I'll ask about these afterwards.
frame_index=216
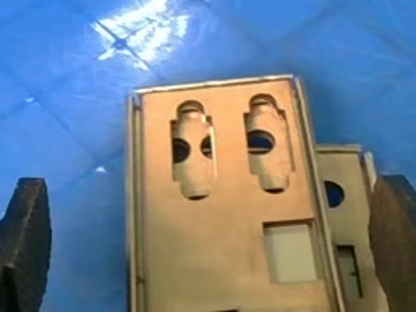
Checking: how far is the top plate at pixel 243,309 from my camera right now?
It's about 15.3 cm away.
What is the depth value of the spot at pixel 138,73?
The spot at pixel 138,73 sits about 20.2 cm away.
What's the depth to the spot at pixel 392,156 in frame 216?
The spot at pixel 392,156 in frame 216 sits about 18.8 cm away.
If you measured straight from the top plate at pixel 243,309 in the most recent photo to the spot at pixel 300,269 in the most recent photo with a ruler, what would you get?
Roughly 1.7 cm.
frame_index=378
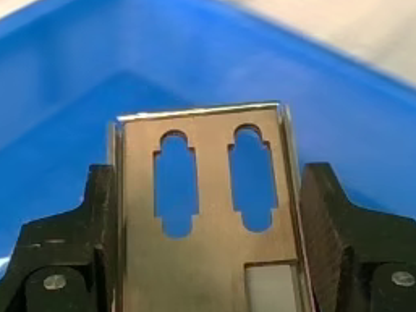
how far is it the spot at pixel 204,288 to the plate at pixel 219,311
I'd say 0.6 cm.
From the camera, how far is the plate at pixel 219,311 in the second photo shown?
Looks like 15.0 cm.
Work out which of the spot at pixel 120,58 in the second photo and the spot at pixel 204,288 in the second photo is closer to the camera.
The spot at pixel 204,288 in the second photo.
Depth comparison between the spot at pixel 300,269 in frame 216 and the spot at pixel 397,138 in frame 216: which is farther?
The more distant is the spot at pixel 397,138 in frame 216.
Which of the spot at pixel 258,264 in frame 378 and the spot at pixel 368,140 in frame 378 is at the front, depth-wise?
The spot at pixel 258,264 in frame 378 is closest.
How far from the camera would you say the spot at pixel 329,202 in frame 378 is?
14.6 cm or so.
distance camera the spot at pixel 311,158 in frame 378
Roughly 40.4 cm.
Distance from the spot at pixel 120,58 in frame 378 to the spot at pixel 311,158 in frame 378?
I'd say 13.5 cm.
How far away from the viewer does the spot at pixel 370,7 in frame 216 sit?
Roughly 22.2 cm from the viewpoint.
